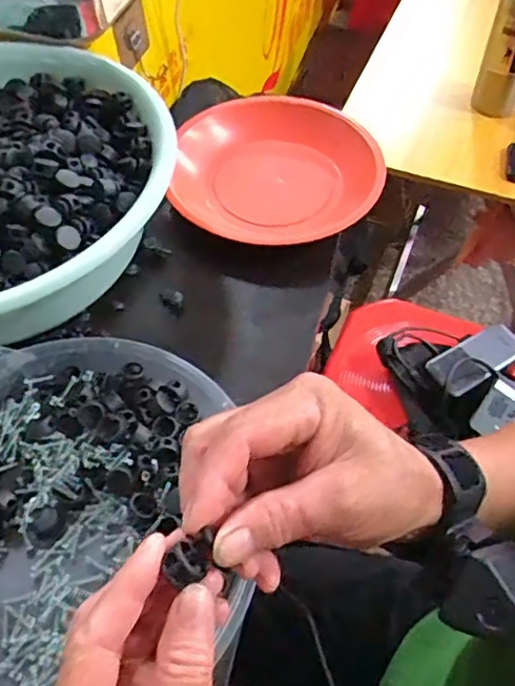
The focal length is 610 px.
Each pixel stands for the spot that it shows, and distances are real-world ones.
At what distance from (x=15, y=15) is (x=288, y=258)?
12.48 inches

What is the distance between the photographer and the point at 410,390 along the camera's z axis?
73.0 centimetres

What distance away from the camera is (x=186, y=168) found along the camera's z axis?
0.515 meters

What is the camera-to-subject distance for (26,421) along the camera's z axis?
402mm

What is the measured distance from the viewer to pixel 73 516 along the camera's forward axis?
0.380 m

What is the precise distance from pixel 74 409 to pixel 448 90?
88.4 cm

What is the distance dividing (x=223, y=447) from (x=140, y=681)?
96 millimetres

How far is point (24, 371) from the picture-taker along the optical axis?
43.5 cm

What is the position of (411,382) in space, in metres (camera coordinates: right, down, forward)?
(0.185, 0.048, 0.727)

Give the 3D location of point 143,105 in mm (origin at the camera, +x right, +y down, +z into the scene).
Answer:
(-91, -190, 477)

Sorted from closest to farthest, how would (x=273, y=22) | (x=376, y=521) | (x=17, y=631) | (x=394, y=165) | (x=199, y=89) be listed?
1. (x=376, y=521)
2. (x=17, y=631)
3. (x=199, y=89)
4. (x=394, y=165)
5. (x=273, y=22)

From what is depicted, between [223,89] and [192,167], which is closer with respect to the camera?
[192,167]

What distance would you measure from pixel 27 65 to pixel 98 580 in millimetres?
419

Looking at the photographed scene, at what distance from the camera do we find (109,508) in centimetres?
38.0

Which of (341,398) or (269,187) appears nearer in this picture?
(341,398)

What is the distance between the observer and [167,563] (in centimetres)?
23.9

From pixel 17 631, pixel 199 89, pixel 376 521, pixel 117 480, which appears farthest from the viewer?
pixel 199 89

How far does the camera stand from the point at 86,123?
0.481 m

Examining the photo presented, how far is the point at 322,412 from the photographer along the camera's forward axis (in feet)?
0.847

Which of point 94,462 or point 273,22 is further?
point 273,22

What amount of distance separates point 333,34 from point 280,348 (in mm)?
1243

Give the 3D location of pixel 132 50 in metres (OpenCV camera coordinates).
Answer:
(-0.131, -0.307, 0.625)

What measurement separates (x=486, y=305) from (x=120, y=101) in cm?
116.2
